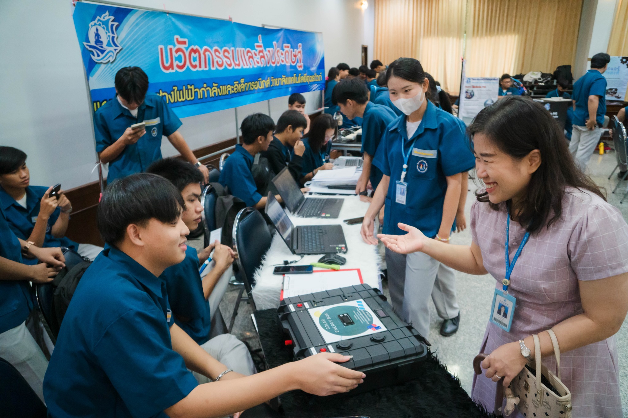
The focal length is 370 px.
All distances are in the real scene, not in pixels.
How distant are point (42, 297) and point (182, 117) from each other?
2.40 m

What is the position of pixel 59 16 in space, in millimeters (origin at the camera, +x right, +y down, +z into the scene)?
(-1797, -1358, 2605)

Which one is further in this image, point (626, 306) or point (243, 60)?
point (243, 60)

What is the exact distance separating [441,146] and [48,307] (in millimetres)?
1723

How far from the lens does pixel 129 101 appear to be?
236 cm

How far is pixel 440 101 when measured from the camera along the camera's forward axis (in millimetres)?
3314

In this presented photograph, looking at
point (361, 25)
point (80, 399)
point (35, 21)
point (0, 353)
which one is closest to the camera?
point (80, 399)

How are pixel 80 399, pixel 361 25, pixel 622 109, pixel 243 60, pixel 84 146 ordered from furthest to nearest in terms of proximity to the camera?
pixel 361 25
pixel 622 109
pixel 243 60
pixel 84 146
pixel 80 399

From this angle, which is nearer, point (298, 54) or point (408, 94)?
point (408, 94)

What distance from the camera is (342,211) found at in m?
2.28

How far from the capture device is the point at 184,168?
5.35 ft

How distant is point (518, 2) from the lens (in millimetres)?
8492

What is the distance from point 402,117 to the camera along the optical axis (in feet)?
5.98

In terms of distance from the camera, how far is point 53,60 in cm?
260

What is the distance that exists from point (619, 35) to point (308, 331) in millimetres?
8383

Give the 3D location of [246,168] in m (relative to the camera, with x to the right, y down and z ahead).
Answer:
(-0.44, -0.26, 2.39)

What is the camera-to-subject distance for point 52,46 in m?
2.58

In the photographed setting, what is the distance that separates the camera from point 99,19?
8.24 feet

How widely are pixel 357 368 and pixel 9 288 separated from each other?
4.72 feet

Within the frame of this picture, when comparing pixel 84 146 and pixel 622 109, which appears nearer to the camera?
pixel 84 146

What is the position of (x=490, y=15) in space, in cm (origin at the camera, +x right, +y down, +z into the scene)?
(422, -464, 884)

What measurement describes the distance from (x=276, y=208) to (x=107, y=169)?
1.39 meters

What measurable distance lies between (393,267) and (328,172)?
124 cm
